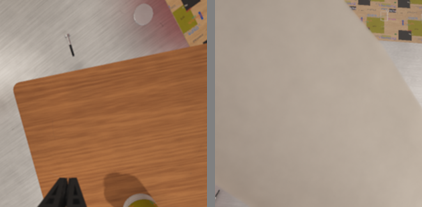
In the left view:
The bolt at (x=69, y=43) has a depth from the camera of 26.5 cm.
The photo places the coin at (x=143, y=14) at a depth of 27.8 cm.
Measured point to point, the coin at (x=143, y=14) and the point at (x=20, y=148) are 26.9 cm apart.
